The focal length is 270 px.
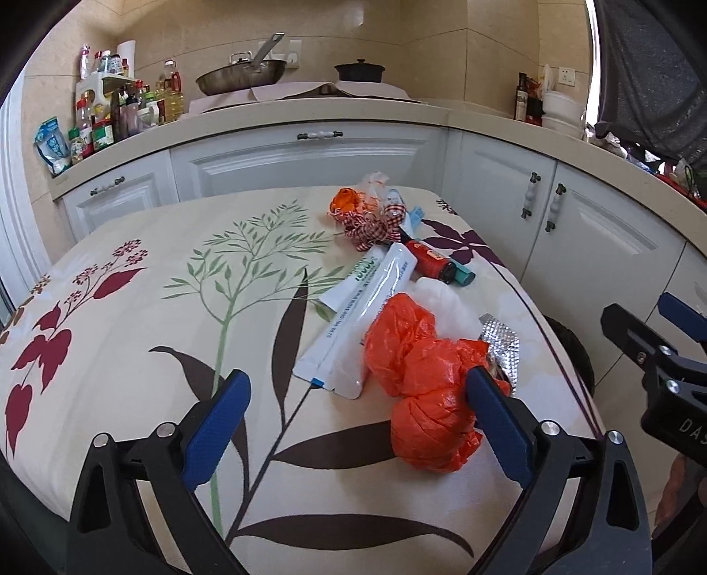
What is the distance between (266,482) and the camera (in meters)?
0.103

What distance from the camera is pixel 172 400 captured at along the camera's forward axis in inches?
5.17

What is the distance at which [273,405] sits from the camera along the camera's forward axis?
139 millimetres

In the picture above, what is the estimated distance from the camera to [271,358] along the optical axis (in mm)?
165

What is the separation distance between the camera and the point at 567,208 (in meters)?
0.434

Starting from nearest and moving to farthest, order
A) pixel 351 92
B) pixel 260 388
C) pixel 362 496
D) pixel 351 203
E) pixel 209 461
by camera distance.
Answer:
pixel 209 461
pixel 362 496
pixel 260 388
pixel 351 203
pixel 351 92

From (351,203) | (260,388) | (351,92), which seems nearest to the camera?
(260,388)

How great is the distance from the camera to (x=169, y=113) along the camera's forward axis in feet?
1.936

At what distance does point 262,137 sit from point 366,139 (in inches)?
10.96

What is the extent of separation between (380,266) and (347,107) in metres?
0.584

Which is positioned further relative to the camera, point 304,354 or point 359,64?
point 359,64

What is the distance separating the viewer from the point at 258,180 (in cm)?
62.1

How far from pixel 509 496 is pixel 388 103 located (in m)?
0.789

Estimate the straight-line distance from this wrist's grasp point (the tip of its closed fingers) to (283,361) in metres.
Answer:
0.057

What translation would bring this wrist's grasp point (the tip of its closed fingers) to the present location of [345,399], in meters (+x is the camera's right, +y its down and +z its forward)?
(-0.006, 0.023, 0.014)

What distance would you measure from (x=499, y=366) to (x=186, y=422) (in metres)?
0.165

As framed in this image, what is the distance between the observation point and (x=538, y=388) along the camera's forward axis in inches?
5.66

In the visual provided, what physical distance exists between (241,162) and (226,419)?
0.667 metres

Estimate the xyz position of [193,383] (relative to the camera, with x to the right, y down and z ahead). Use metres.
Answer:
(-0.105, 0.055, 0.144)

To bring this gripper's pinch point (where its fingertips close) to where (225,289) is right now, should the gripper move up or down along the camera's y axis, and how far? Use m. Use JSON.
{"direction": "up", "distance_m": 0.042}

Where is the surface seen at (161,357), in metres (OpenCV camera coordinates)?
(-0.143, 0.044, 0.156)

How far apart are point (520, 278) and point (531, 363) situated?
559mm

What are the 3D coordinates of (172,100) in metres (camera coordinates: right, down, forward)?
(-0.628, -0.667, 0.571)

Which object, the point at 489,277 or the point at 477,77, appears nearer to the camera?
the point at 489,277

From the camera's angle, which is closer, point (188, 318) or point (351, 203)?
point (188, 318)

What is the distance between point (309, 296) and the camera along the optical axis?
0.215m

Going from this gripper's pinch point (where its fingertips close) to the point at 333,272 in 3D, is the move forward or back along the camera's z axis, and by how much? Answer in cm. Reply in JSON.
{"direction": "forward", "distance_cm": 11.1}
